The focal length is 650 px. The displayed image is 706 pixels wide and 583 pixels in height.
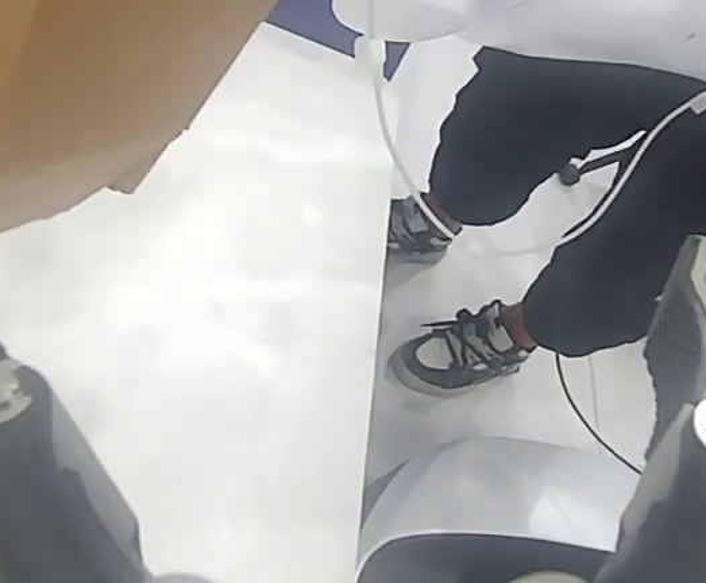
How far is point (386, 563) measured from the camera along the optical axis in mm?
748

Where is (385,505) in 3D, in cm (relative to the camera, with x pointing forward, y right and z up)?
(82.5, 4.1, -26.2)

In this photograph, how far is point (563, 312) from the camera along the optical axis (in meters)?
0.95

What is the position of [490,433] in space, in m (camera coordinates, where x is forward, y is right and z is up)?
(1.303, 0.273, -0.279)

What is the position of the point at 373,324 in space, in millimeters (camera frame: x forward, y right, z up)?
(471, 15, -23)

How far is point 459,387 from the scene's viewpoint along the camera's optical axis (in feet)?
4.21

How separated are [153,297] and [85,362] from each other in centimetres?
5.8

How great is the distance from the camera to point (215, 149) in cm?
49.8

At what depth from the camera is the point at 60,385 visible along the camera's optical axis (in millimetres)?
370

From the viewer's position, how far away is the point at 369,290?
48.5cm

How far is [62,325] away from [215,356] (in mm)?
91

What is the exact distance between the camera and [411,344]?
1294mm

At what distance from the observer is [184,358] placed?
15.93 inches

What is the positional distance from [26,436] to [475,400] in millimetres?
1300

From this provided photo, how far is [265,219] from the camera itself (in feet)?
1.58
